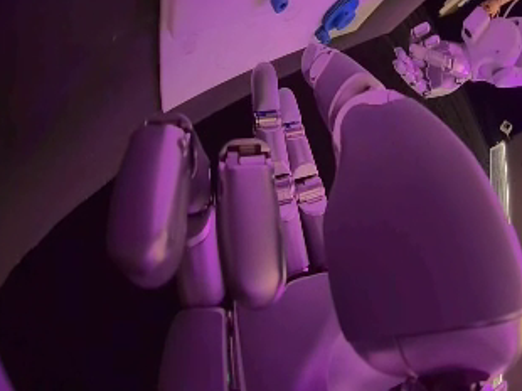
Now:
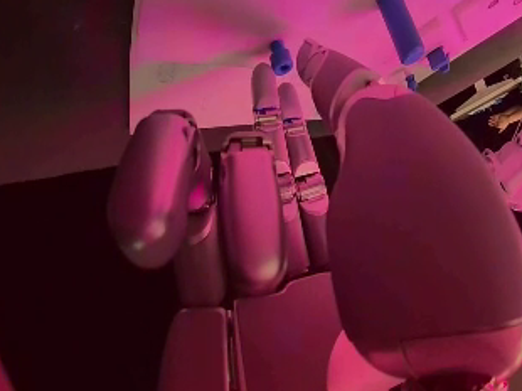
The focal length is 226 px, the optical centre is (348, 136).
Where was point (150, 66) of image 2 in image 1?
[180, 44]
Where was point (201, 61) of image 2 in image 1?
[217, 25]
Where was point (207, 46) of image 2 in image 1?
[221, 11]
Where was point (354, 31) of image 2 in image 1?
out of view
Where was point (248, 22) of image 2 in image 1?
out of view
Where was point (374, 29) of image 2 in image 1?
out of view
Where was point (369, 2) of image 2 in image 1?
out of view
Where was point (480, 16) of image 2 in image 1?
out of view
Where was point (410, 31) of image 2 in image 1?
out of view
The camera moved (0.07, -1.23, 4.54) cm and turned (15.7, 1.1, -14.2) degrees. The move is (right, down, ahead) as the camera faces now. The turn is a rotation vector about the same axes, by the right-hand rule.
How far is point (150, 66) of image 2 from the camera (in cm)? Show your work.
Same point in image 1: (180, 44)
Lens distortion: too large to triangulate
Estimated depth ≈ 9.7 cm
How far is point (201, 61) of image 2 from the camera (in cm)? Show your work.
Same point in image 1: (217, 25)
Lens distortion: too large to triangulate
Estimated depth ≈ 11.8 cm
